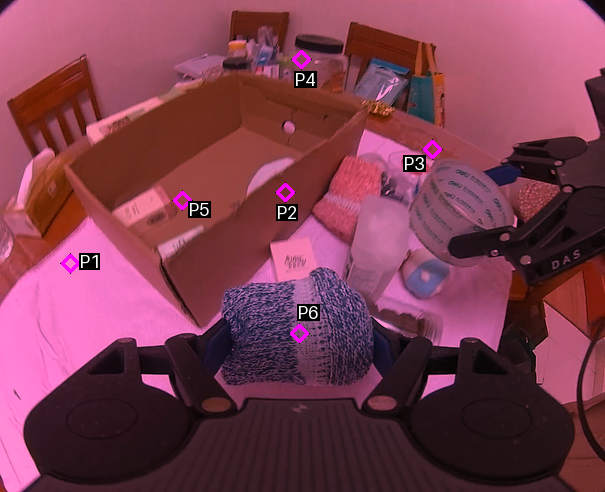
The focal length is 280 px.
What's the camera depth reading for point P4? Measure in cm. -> 43.1 cm
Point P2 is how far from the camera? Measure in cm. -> 23.4 cm
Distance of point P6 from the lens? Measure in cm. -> 11.8 cm
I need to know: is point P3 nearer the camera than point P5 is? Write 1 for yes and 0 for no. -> 0
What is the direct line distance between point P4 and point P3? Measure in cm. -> 29.8 cm
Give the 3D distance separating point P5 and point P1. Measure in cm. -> 17.3 cm
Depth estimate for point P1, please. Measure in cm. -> 26.8 cm
